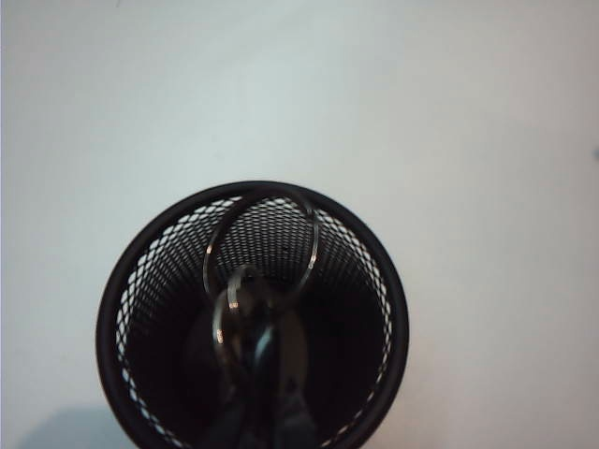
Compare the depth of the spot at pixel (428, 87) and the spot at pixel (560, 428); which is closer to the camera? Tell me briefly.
Pretty sure it's the spot at pixel (560, 428).
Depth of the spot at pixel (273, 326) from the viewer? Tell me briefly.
Roughly 93 millimeters from the viewpoint.
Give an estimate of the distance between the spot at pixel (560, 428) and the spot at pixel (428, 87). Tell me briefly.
Close to 220 millimeters.
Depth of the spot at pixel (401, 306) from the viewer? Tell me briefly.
Close to 129 millimeters.
